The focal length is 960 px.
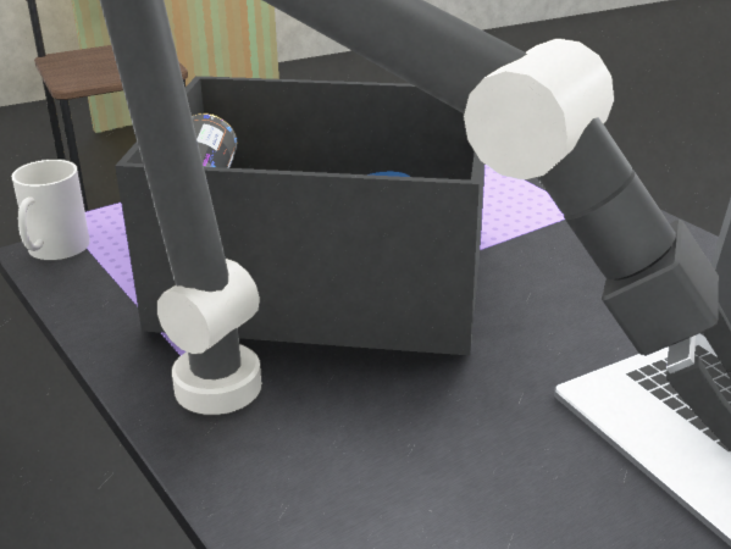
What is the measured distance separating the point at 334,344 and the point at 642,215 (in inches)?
21.95

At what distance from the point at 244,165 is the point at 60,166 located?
0.841 ft

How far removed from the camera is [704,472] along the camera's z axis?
92.5cm

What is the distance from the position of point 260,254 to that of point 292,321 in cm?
9.4

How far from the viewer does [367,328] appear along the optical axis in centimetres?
111.7

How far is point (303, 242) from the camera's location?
1.070 meters

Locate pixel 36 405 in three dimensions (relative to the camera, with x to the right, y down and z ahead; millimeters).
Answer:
(-818, 326, 2373)

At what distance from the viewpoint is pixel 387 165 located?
132.7 cm

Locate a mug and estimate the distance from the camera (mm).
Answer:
(50,209), 1285 mm

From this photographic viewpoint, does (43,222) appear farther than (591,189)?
Yes

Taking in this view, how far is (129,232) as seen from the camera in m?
1.098

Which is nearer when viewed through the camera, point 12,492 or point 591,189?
point 591,189

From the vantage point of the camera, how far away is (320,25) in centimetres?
70.5

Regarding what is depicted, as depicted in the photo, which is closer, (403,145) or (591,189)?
(591,189)

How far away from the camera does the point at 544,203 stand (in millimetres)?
1453

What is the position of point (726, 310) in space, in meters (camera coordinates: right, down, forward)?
(0.406, 0.040, 1.075)

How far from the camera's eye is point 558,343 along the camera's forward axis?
3.726 feet

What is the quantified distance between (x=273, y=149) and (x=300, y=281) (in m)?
0.309
